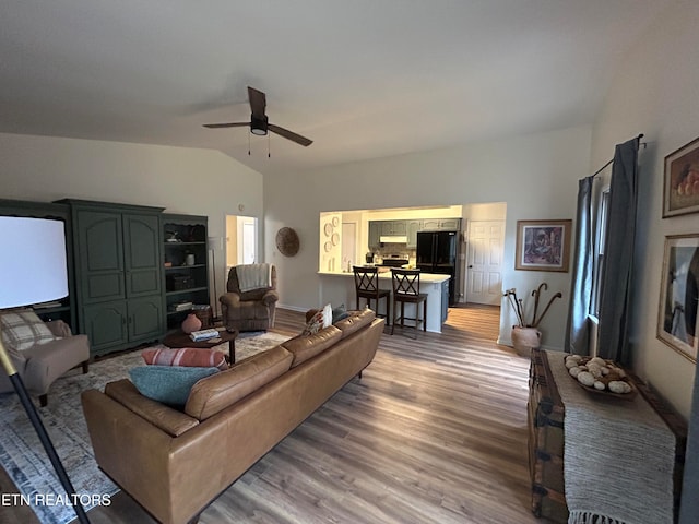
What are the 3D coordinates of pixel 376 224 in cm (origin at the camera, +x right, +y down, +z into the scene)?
(71, -99, 786)

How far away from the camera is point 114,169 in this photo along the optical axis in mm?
4203

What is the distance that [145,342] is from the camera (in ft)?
13.8

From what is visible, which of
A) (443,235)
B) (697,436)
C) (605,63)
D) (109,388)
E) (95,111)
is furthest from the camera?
(443,235)

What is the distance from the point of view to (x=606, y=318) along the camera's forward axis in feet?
7.36

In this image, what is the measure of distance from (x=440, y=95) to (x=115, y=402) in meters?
3.66

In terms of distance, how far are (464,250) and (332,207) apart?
142 inches

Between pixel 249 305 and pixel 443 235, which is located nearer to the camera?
pixel 249 305

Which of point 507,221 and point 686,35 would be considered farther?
point 507,221

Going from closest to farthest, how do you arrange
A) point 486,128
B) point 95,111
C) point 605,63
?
1. point 605,63
2. point 95,111
3. point 486,128

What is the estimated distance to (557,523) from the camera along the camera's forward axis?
160cm

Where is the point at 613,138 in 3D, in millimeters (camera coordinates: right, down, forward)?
(2490, -1170, 2812)

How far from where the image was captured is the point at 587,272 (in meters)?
3.09

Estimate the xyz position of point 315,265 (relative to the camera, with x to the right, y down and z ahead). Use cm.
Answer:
(-70, 8, 604)

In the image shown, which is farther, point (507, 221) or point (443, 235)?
point (443, 235)

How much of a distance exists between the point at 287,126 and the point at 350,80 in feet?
4.88

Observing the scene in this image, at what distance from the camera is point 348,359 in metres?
2.55

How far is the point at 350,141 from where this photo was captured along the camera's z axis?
4547mm

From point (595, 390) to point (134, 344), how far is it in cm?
491

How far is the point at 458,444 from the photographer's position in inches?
85.5

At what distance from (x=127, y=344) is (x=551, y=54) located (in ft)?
18.3

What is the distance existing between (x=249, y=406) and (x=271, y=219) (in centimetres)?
532

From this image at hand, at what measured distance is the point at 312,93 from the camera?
9.91 feet
